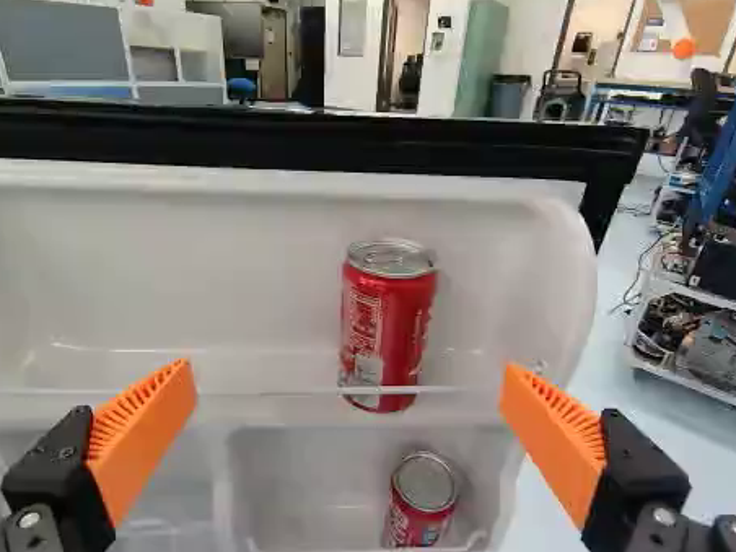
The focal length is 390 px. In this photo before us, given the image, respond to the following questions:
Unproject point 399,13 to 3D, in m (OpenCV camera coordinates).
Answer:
(0.574, -4.749, 7.135)

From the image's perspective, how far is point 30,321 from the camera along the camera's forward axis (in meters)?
0.254

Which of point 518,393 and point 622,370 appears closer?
point 518,393

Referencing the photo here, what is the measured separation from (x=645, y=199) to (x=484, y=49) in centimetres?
474.3

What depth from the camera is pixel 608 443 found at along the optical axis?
0.123 meters

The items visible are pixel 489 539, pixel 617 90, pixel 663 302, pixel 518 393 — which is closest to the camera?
pixel 518 393

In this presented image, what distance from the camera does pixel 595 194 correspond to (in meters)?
0.256

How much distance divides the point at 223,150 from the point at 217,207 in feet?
0.112

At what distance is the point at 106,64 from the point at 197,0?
19.266ft

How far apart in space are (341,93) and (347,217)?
8839mm

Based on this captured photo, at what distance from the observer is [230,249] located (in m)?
0.248

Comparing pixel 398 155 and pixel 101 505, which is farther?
pixel 398 155

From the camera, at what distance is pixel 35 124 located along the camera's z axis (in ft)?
0.680

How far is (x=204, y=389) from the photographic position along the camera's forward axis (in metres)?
0.258

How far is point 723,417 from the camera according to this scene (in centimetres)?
117.2

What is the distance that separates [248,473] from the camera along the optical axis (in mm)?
298

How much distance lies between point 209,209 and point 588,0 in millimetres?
8276

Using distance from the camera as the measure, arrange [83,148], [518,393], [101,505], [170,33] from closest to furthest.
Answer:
[101,505] → [518,393] → [83,148] → [170,33]

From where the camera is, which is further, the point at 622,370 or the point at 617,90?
the point at 617,90

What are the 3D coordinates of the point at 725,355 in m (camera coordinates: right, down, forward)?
(1.017, 0.228, 1.123)

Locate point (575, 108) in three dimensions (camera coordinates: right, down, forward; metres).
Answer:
(2.235, -1.803, 4.289)

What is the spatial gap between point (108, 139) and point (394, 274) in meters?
0.179

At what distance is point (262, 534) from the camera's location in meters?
0.328
